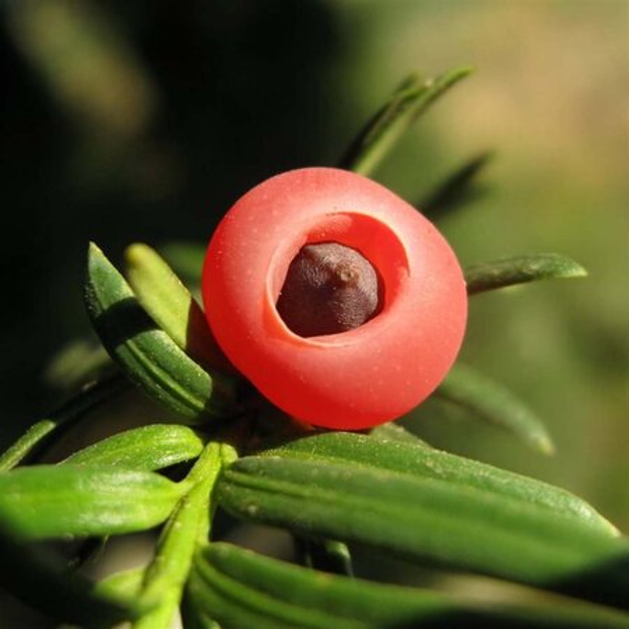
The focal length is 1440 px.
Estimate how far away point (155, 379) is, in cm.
5.8
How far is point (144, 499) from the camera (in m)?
0.05
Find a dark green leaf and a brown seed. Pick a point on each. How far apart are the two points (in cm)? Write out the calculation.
Dark green leaf: at (442, 471), depth ≈ 5.4 cm
Brown seed: at (329, 291), depth ≈ 5.6 cm
Difference in the image plane ≈ 0.8 cm
Depth difference = 5.6 − 5.4 = 0.2 cm
Total distance = √(difference in the image plane² + depth difference²) = √(0.8² + 0.2²) = 0.8 cm
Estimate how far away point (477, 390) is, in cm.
7.5
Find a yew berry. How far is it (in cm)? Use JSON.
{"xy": [334, 297], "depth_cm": 5.6}
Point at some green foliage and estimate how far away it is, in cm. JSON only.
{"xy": [148, 347], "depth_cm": 5.7}
